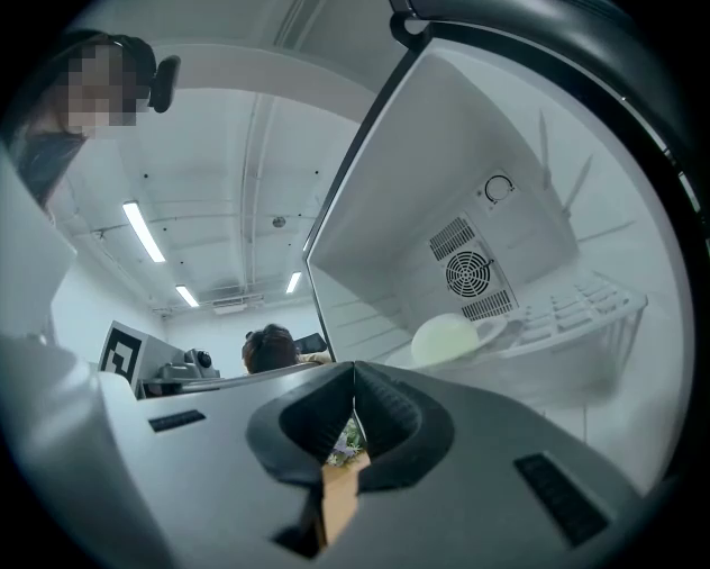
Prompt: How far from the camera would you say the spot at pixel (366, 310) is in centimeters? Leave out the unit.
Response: 34

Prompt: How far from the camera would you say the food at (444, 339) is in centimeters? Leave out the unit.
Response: 16

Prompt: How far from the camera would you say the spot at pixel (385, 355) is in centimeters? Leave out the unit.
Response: 32

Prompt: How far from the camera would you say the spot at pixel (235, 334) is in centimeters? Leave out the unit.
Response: 397

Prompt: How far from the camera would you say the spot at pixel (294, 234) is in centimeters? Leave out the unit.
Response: 347

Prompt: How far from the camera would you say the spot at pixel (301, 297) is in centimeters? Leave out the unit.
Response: 524

